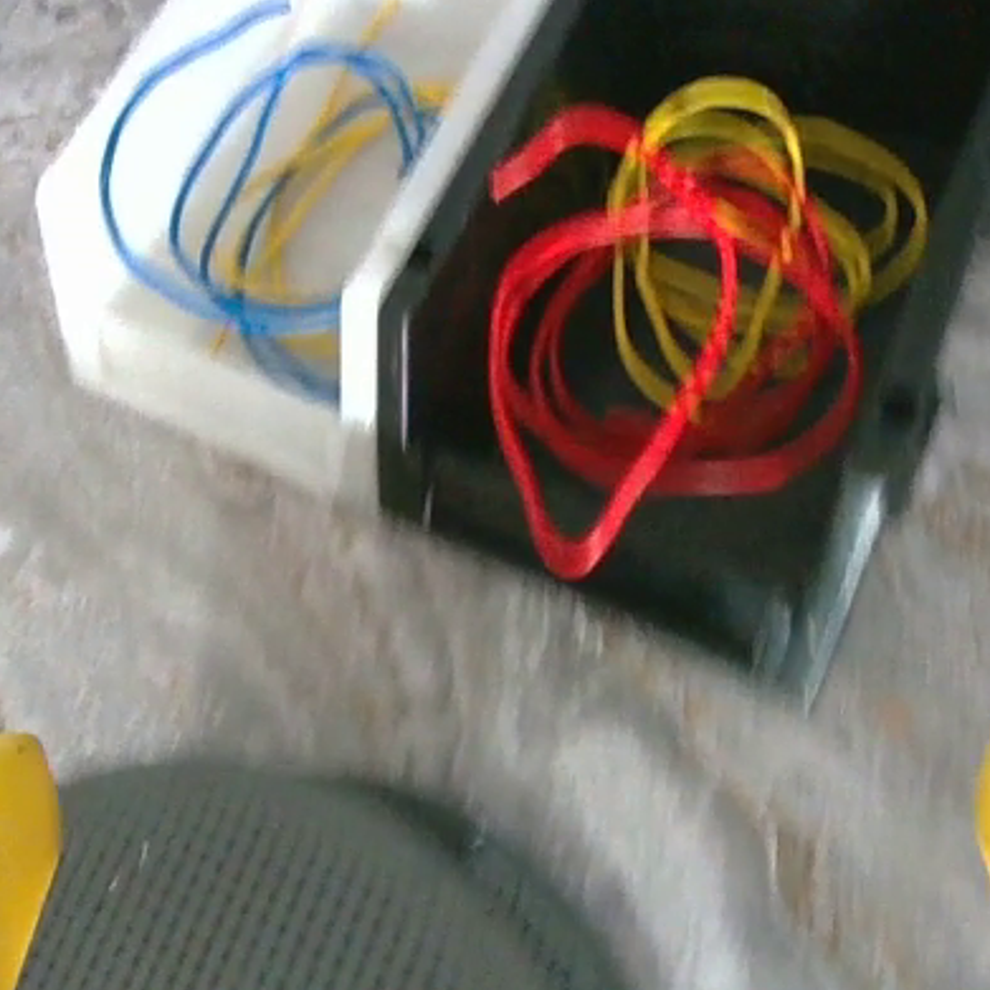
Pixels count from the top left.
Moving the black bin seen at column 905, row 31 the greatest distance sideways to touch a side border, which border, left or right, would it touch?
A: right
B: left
B
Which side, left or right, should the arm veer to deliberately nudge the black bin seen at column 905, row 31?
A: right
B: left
A
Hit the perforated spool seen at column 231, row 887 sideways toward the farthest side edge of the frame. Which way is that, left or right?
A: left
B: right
B
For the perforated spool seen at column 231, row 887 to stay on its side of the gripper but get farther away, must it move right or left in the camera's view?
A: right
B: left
B
